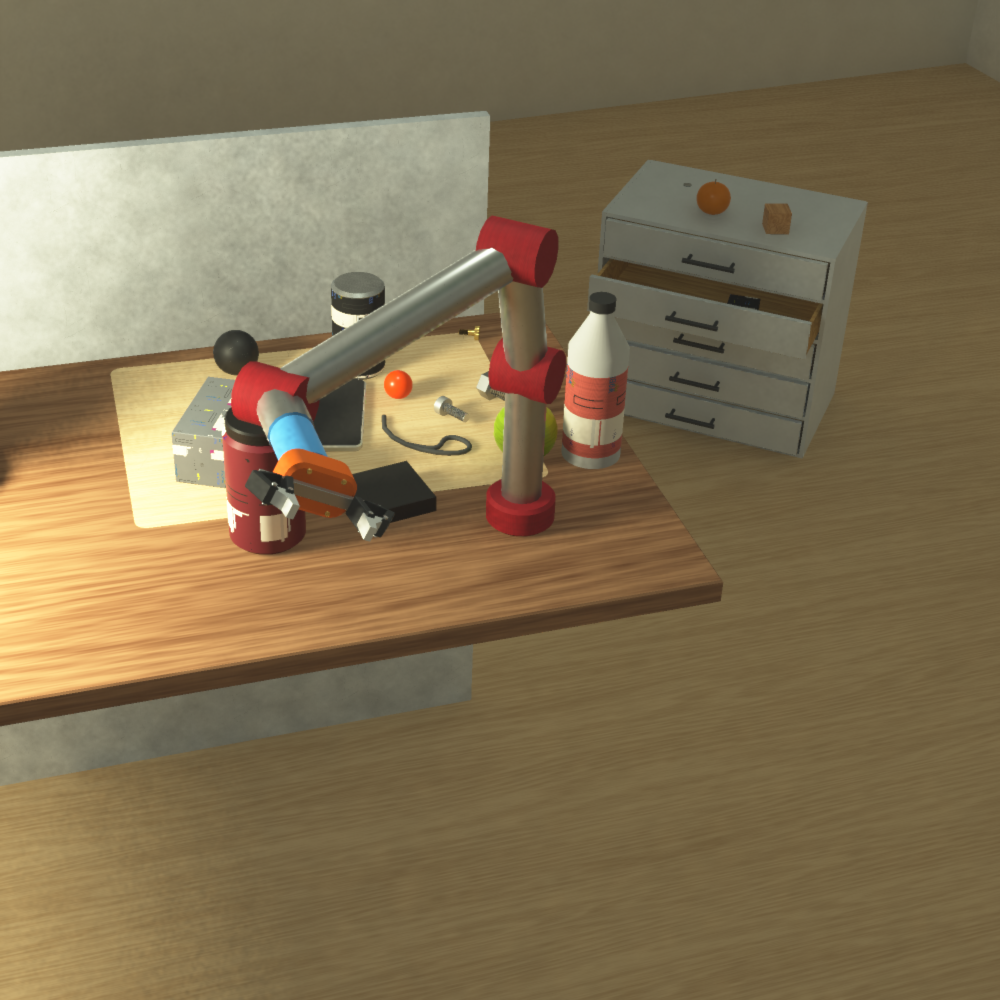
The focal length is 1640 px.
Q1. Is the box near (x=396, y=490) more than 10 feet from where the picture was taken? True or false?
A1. False.

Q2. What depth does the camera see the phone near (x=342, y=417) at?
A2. 6.5 feet.

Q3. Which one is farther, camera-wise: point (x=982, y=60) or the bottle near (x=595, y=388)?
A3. Point (x=982, y=60).

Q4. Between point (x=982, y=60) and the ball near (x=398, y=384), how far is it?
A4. 14.5 feet.

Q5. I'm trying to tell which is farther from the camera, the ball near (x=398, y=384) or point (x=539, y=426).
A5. The ball near (x=398, y=384).

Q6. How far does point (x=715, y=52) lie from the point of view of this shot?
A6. 17.9 feet.

